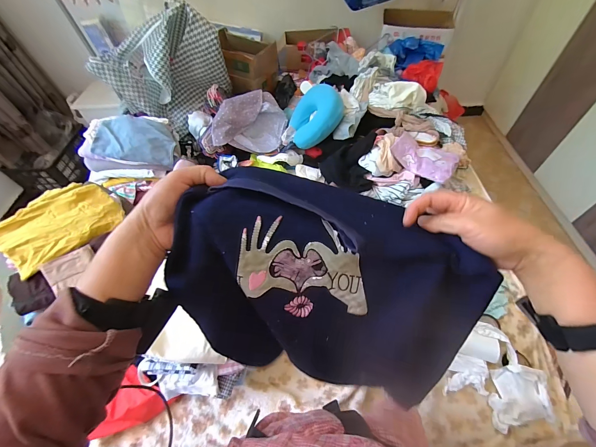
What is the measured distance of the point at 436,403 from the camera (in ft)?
2.364

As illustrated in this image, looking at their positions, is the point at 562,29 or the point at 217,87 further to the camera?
the point at 562,29

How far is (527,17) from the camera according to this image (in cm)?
162.3

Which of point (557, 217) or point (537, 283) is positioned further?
point (557, 217)

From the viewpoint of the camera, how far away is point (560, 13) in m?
1.442

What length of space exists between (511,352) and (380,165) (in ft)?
2.285

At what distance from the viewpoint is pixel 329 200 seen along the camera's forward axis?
0.320 meters

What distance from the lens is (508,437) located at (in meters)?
0.677

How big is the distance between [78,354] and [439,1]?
185.0 cm

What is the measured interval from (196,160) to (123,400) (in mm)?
945

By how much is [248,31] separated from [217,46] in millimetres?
501

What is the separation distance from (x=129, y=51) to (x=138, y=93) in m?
0.184

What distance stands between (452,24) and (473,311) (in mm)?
1611

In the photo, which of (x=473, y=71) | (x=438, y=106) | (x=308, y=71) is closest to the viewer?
(x=438, y=106)

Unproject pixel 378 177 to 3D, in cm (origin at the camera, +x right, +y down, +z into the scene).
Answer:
(32.1, -18.3, 109.5)

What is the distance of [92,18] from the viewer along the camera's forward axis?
1.486 m

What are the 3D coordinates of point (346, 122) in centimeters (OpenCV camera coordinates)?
(20.6, -42.7, 115.6)

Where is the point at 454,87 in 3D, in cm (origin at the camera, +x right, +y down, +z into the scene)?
(126.0, -109.7, 220.9)

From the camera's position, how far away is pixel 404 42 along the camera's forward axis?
1.360 metres

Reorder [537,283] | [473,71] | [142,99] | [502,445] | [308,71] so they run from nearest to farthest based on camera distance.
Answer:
[537,283] → [502,445] → [142,99] → [308,71] → [473,71]

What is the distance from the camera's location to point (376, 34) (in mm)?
1805

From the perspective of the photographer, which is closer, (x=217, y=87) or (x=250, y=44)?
(x=217, y=87)

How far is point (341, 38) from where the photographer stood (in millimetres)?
1491
